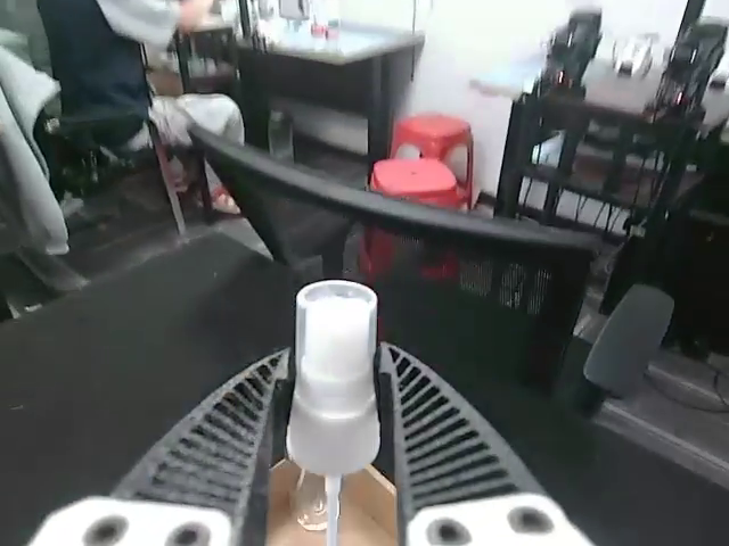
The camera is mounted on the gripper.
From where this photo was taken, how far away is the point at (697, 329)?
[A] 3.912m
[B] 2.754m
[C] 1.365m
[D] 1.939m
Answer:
[C]
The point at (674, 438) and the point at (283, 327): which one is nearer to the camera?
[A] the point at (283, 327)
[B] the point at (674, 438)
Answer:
[A]
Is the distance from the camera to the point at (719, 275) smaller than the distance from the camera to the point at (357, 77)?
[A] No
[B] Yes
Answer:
[B]
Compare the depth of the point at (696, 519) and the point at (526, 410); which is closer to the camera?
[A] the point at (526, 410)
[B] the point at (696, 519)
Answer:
[B]
